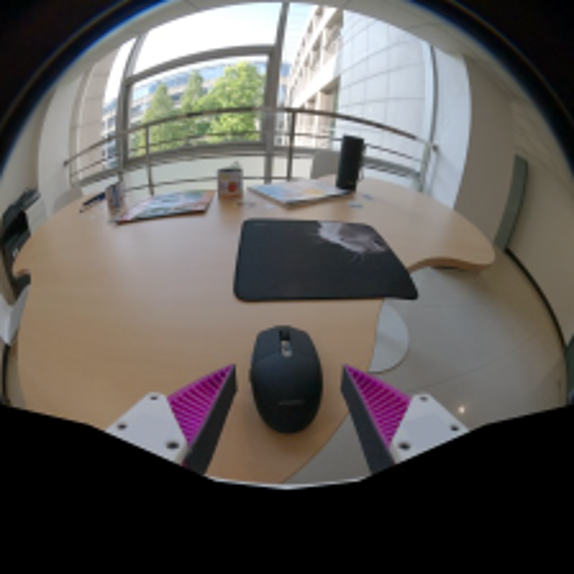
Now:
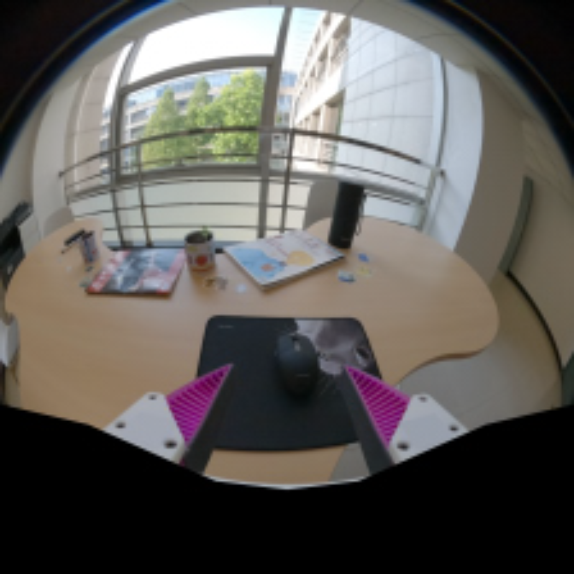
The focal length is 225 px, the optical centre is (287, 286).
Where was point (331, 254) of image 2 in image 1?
[341, 190]
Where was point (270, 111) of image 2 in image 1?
[273, 93]
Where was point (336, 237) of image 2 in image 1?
[343, 180]
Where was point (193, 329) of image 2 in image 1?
[230, 228]
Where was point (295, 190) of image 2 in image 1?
[299, 164]
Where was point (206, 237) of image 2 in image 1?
[237, 169]
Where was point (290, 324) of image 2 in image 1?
[315, 224]
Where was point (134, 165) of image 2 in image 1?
[141, 147]
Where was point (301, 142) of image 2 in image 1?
[303, 119]
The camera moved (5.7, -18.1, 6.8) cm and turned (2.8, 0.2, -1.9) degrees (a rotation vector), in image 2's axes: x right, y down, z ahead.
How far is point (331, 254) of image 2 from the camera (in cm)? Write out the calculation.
Same point in image 1: (341, 190)
Lens distortion: too large to triangulate
Depth by eye ≈ 62.8 cm
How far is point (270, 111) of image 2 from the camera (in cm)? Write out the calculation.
Same point in image 1: (273, 93)
Lens distortion: too large to triangulate
Depth by eye ≈ 130.7 cm
